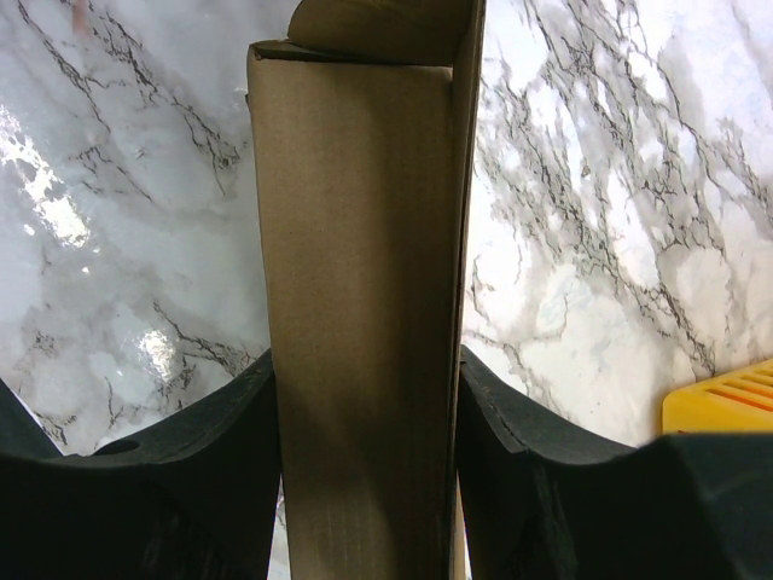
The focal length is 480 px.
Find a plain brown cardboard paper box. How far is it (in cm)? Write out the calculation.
Pixel: (364, 144)
Edge pixels: (267, 291), (460, 291)
Span in the image = 460 − 267 = 193 px
Actual span ≈ 4.7 cm
Depth = focal length × actual span ÷ span in the image = 480 × 4.7 ÷ 193 = 11.7 cm
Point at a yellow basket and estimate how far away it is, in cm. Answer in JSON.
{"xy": [733, 401], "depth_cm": 25.3}
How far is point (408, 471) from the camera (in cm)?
12.9
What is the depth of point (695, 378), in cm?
30.2
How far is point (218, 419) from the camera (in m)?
0.088
